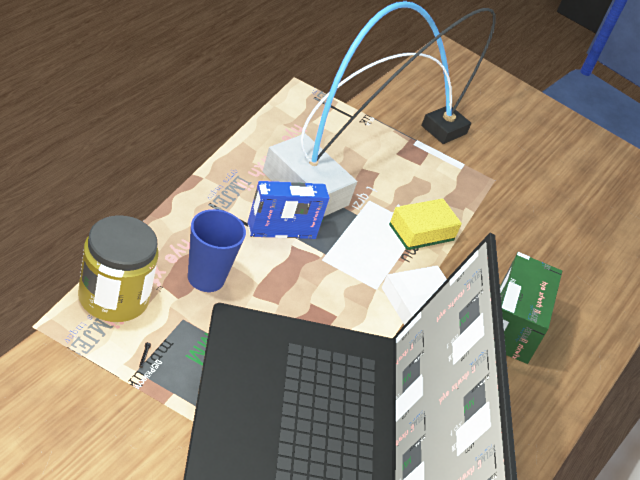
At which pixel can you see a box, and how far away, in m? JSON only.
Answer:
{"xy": [527, 304], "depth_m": 1.444}

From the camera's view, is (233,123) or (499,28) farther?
(499,28)

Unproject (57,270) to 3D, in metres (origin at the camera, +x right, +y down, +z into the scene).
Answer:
(-0.614, 0.071, 2.586)

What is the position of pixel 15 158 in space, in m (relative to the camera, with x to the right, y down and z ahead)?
(-0.775, -0.208, 2.818)

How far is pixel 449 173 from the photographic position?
1.724 meters

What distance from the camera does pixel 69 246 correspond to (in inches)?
104.29

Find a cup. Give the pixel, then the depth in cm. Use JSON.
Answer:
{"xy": [211, 259], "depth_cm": 137.2}

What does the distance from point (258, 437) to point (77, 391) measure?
0.214 metres

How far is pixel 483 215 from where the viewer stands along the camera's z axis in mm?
1672

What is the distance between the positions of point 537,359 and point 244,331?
403mm

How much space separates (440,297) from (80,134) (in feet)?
5.943

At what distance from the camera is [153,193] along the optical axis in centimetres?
284.9

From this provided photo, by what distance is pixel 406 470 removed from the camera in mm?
1247

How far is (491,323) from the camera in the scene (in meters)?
1.203

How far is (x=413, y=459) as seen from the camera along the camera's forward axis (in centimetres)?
124.2

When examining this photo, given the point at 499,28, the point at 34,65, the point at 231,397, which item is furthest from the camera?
the point at 499,28

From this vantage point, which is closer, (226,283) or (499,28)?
(226,283)

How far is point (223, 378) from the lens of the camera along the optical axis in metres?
1.316

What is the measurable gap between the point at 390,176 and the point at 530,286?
31.6 centimetres
